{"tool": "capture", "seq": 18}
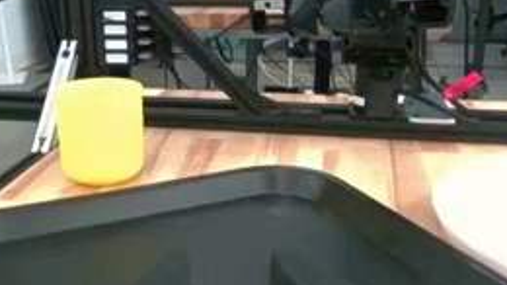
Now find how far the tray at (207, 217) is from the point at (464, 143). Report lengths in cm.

34.4

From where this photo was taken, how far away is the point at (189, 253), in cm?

47.9

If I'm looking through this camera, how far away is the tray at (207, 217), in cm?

54.0

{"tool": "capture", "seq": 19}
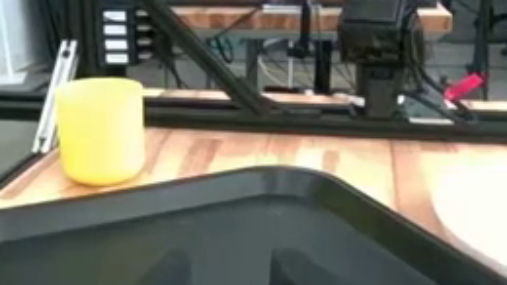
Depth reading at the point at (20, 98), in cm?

81.6

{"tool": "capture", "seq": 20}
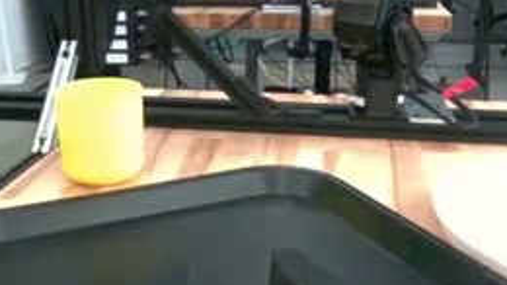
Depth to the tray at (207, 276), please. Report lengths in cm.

44.9

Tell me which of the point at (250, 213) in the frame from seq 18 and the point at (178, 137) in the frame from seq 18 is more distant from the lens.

point at (178, 137) in the frame from seq 18

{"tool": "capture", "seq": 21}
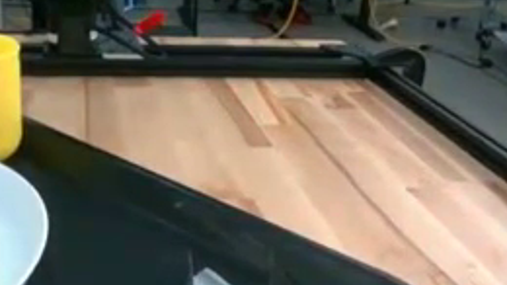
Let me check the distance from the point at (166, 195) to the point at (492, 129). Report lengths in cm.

288.4

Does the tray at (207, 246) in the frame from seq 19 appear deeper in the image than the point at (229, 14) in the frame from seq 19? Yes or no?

No.

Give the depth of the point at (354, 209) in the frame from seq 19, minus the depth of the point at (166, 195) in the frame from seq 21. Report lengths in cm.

10.3

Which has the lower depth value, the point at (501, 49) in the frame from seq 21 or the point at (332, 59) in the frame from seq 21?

point at (332, 59) in the frame from seq 21

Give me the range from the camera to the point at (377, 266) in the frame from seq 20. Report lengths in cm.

46.5

